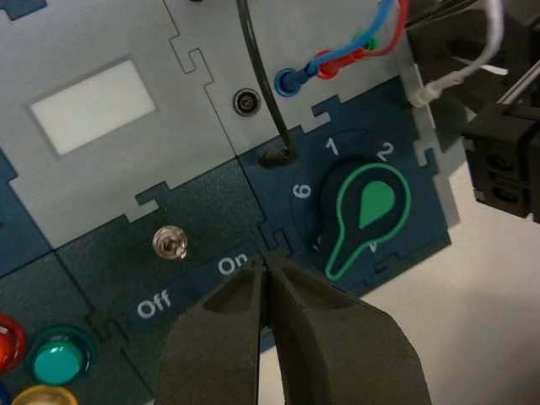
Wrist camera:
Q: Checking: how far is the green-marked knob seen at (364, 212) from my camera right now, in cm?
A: The green-marked knob seen at (364, 212) sits about 18 centimeters away.
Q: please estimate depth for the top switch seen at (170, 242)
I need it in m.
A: It's about 0.19 meters away.
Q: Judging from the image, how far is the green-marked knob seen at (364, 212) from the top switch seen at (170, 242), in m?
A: 0.10 meters or so.
